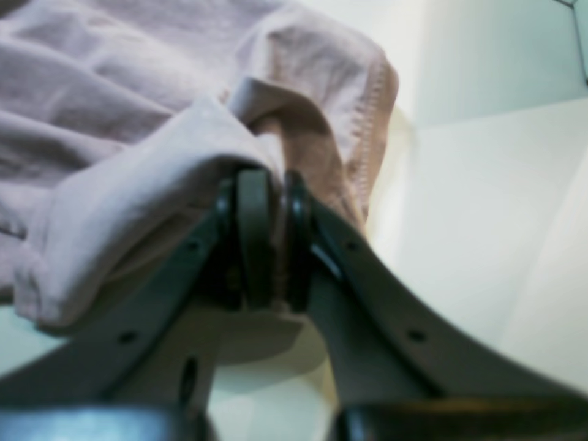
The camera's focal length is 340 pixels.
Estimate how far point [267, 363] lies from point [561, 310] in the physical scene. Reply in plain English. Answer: The actual distance between point [561, 310] and point [267, 363] is close to 19.7 centimeters.
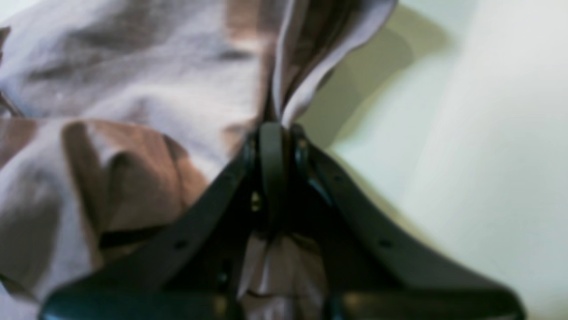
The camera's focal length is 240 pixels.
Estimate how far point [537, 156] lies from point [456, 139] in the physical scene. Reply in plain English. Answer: The actual distance between point [456, 139] and point [537, 156] is close to 3.8 centimeters.
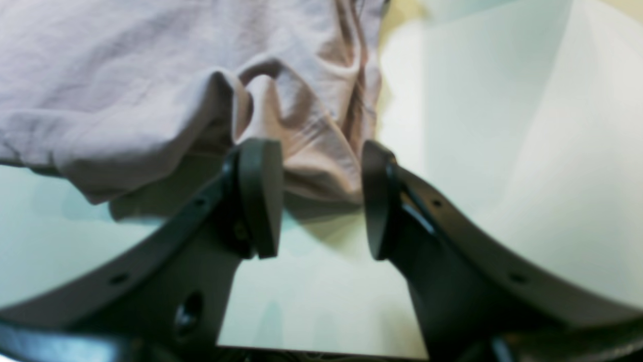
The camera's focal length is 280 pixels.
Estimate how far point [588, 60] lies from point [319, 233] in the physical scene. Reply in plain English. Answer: The actual distance between point [319, 233] and point [588, 60] is close to 30.7 centimeters.
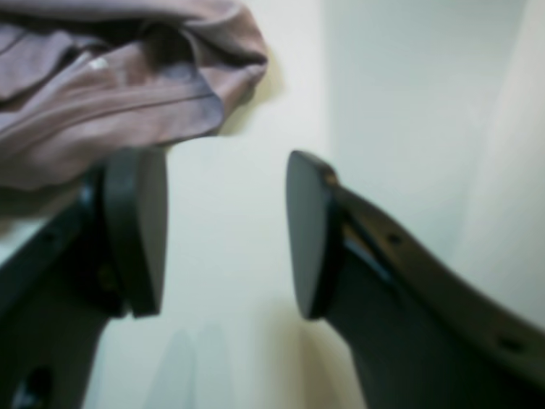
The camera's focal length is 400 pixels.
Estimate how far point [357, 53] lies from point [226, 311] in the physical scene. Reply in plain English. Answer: The actual distance between point [226, 311] and point [357, 53] is close to 15.2 centimeters.
